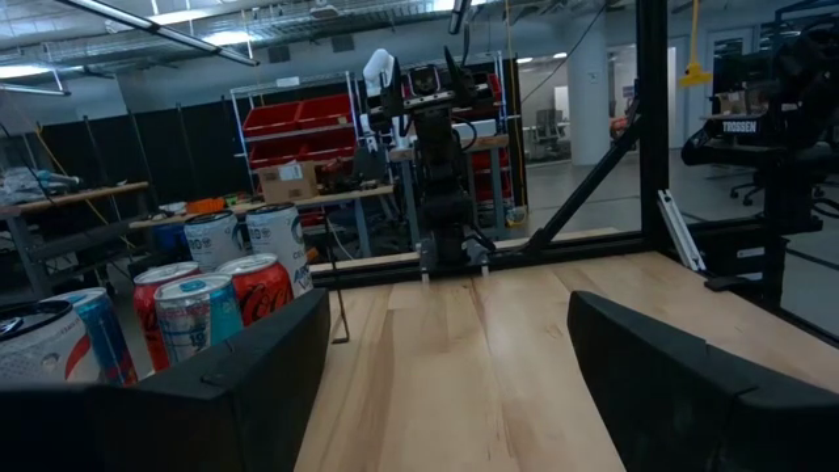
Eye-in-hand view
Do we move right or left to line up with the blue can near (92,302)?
left
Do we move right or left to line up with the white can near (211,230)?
left
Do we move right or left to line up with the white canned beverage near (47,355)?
left
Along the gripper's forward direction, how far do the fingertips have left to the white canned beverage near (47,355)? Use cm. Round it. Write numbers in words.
seven centimetres
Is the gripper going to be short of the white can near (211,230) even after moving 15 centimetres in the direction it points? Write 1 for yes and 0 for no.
1
